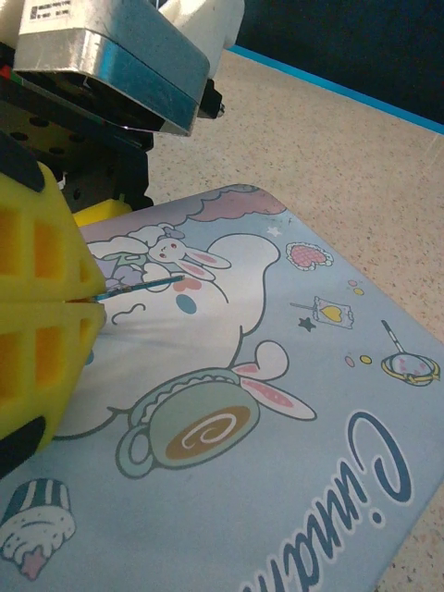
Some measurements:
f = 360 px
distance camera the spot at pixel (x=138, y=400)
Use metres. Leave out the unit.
0.092
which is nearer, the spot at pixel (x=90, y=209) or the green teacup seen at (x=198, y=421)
green teacup seen at (x=198, y=421)
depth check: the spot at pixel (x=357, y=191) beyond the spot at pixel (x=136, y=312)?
Yes.
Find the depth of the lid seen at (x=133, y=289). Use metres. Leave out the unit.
0.113
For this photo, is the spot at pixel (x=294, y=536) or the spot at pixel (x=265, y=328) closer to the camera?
spot at pixel (x=294, y=536)
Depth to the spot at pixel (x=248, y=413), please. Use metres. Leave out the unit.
0.095
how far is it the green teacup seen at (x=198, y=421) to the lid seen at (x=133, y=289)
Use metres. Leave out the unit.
0.046
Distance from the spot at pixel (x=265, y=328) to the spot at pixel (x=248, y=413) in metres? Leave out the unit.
0.030
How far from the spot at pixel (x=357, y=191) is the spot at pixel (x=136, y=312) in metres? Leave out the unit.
0.305
